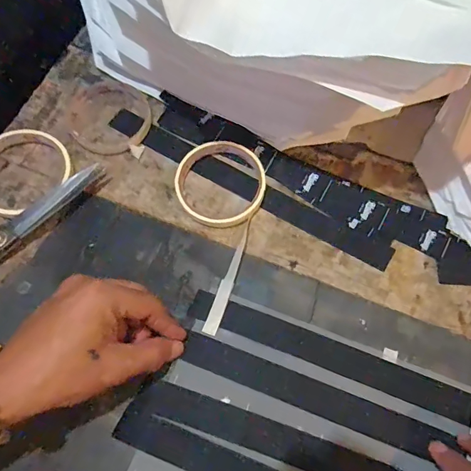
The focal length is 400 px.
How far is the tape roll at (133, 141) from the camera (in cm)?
41.2
